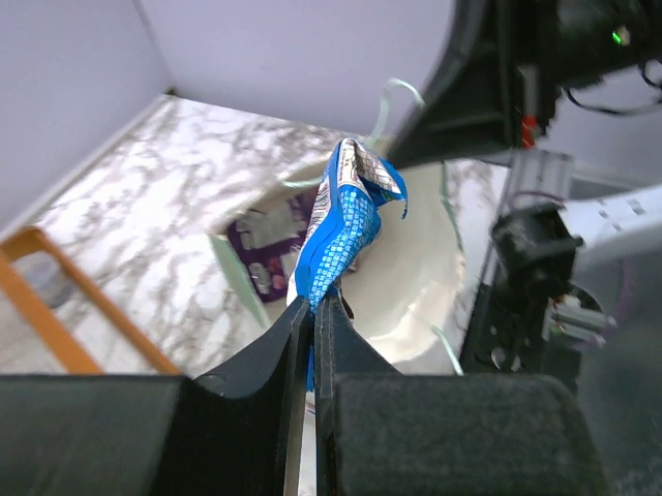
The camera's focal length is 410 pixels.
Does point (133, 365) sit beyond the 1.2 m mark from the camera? No
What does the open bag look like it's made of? It looks like it's made of fabric.
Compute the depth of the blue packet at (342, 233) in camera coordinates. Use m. 0.145 m
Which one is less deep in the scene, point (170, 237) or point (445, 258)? Point (445, 258)
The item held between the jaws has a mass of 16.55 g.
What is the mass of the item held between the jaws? 16.55 g
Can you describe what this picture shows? A gripper's dark jaws pinch a blue and white patterned item in front of an open cream bag on a marbled surface, with dark robotic equipment on the right.
